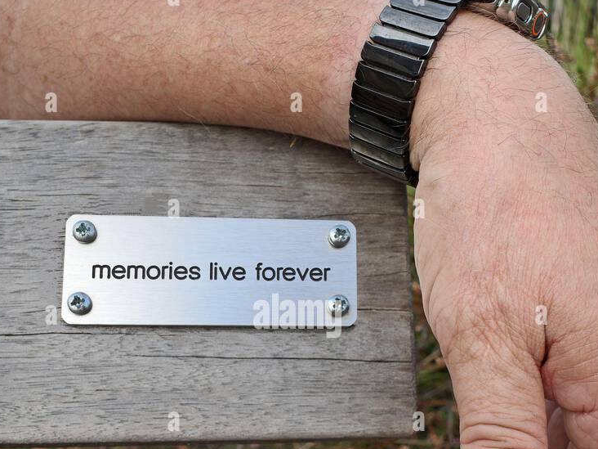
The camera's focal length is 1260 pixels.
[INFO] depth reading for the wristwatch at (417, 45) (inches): 14.1
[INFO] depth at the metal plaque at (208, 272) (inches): 14.7
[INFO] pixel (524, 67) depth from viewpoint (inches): 13.9
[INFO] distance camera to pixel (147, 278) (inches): 14.6
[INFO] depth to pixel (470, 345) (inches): 13.3
